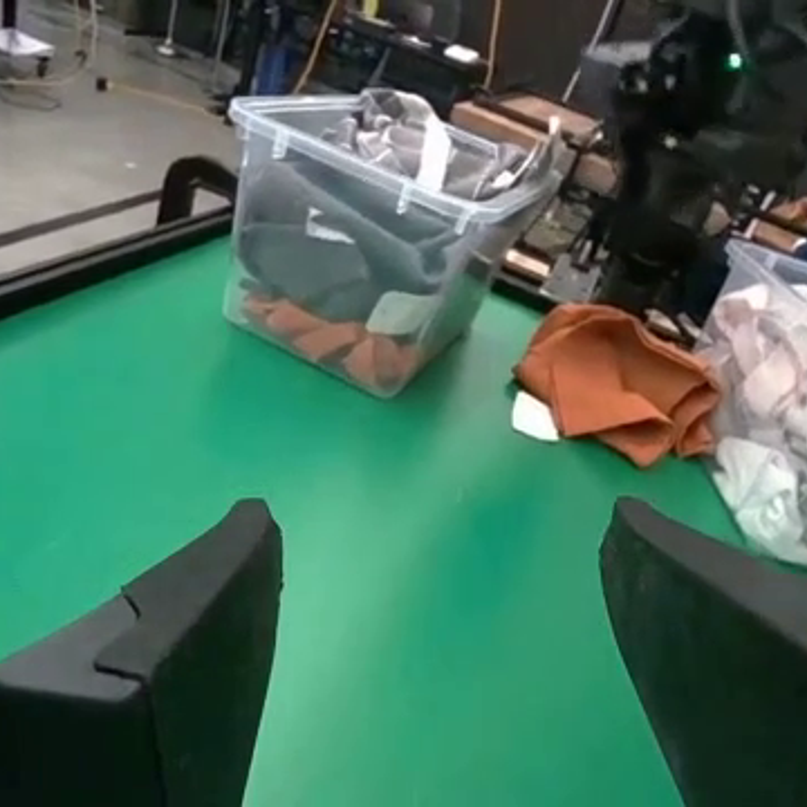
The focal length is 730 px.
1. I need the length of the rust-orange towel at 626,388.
About 159 millimetres
